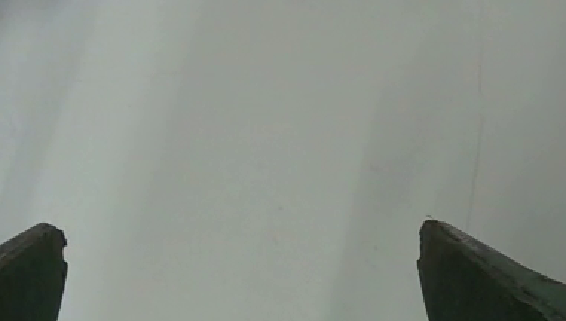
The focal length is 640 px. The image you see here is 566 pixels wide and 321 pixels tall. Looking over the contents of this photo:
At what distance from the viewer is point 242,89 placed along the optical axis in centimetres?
50.6

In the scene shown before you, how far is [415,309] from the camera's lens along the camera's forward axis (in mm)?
369

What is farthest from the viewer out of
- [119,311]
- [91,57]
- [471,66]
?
[91,57]

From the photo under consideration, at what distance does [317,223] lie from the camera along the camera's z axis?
0.425 meters

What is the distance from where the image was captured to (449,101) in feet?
1.322

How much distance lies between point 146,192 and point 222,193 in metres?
0.082

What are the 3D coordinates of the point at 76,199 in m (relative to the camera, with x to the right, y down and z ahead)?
(-0.190, 0.036, 0.574)

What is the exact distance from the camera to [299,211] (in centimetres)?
43.6

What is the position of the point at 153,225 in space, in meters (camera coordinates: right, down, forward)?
(-0.104, 0.052, 0.508)

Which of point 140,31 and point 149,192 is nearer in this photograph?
point 149,192

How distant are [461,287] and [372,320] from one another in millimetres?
267

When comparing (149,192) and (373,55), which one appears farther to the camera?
(149,192)

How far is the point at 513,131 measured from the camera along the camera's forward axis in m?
0.374

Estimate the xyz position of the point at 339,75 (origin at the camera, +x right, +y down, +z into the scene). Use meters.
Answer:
(0.039, -0.060, 0.457)

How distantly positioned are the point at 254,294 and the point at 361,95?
6.05 inches

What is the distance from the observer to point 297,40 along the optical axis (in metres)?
0.490

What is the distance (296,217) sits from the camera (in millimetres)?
436

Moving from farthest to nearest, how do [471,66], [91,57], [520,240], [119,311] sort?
[91,57] → [119,311] → [471,66] → [520,240]

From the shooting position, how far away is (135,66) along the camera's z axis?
0.593 meters

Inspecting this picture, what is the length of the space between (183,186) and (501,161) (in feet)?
0.798

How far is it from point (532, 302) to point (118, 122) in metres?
0.520

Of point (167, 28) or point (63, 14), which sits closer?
point (167, 28)

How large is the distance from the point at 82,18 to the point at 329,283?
0.430m
